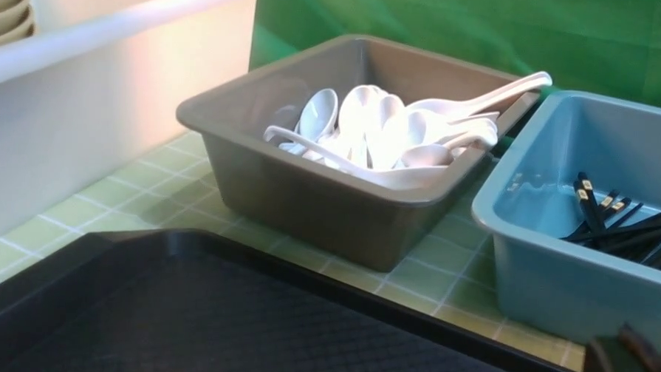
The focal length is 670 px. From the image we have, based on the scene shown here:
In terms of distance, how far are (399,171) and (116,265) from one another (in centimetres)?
20.9

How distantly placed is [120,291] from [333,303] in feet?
0.480

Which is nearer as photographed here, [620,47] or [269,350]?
[269,350]

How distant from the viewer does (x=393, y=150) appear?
57.6 centimetres

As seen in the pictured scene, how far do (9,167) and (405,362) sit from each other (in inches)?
11.96

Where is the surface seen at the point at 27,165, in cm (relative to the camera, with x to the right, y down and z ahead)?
(-21.4, -1.4, 50.5)

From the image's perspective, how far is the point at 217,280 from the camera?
1.593 feet

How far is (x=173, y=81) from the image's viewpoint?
23.85 inches

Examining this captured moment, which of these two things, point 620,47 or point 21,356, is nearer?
point 21,356

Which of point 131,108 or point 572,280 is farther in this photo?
point 131,108

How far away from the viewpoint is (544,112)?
56.3cm

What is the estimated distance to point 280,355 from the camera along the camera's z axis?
1.387 feet

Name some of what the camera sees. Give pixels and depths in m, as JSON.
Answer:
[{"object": "blue box", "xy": [576, 293], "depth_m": 0.409}, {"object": "green table", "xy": [444, 271], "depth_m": 0.512}, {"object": "black tray", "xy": [208, 367], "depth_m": 0.413}, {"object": "white box", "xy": [97, 78], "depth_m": 0.524}, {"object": "grey box", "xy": [326, 203], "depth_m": 0.480}]

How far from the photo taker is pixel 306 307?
1.516 feet

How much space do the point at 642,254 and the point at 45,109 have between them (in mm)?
465

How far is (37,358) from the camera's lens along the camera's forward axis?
1.398 feet

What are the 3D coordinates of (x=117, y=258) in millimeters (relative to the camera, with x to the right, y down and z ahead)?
(-143, 49, 469)

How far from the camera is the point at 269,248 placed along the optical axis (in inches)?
20.57
